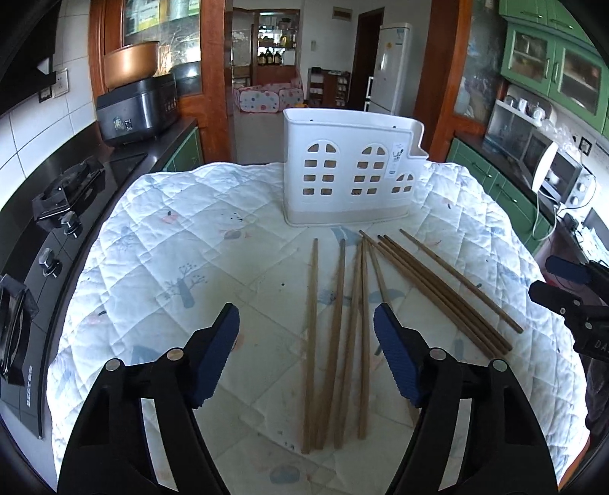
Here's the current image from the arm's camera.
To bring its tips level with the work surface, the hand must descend 3.6 inches.
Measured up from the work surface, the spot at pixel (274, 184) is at 0.0 inches.
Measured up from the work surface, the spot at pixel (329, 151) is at 4.2 inches.
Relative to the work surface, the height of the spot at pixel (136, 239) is 0.0 inches.
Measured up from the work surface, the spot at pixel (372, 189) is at 2.2 inches.
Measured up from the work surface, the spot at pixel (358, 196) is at 1.8 inches.
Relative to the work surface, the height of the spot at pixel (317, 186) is 2.3 inches.
